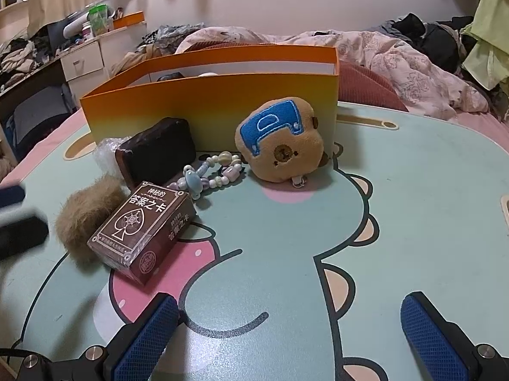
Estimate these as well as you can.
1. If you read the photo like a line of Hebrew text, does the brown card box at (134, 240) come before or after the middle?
after
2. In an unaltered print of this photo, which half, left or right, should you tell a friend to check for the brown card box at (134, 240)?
left
